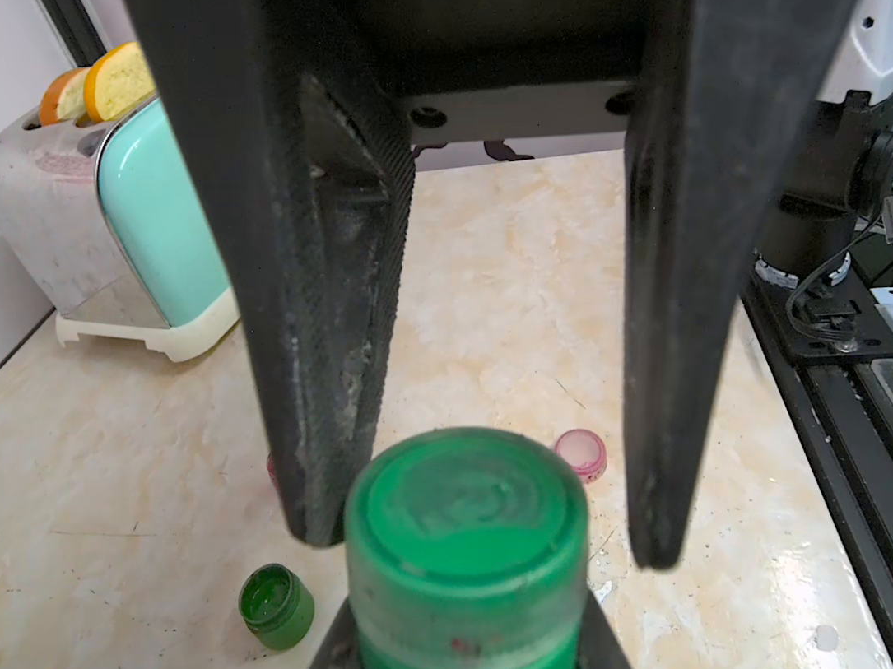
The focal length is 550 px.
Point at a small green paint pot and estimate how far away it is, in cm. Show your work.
Position in the image: (275, 605)
Edges: (247, 578), (305, 635)
Span in the image = sqrt((305 - 247)**2 + (635 - 578)**2) = 81 px
True span ~ 4.4 cm
Depth = focal length * true span / span in the image = 550 * 4.4 / 81 = 29.9 cm
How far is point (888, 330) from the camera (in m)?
0.393
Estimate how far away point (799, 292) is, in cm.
40.6
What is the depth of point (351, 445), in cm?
9.0
